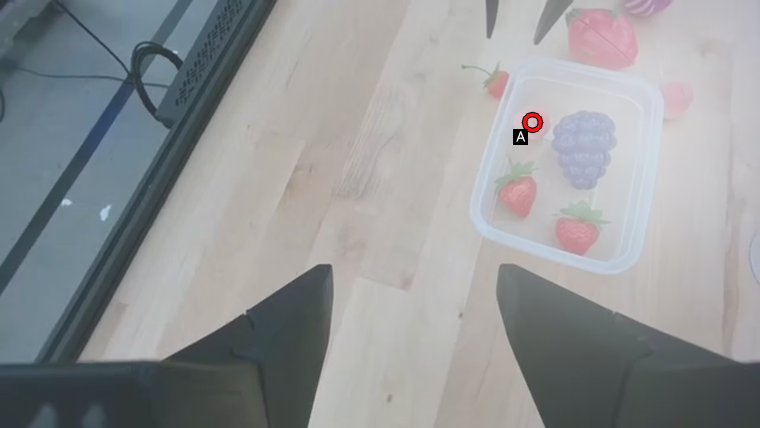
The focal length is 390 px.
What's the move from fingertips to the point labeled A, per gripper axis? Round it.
Right: 12 cm, up: 2 cm and forward: 25 cm.
